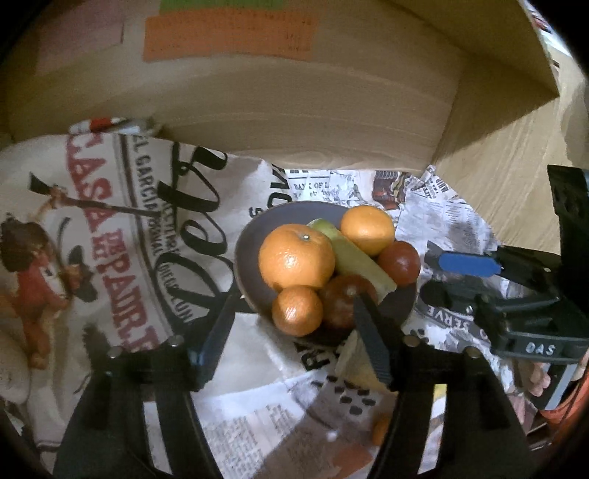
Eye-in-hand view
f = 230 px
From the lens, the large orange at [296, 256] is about 17.4 centimeters away.
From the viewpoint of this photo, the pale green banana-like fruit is 20.6 centimeters away.
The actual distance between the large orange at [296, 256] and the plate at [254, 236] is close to 7.9 centimeters.
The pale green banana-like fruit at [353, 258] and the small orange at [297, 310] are 8.4 centimeters apart.
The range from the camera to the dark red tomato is 16.1 centimeters.
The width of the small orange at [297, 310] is 3.7 centimeters.
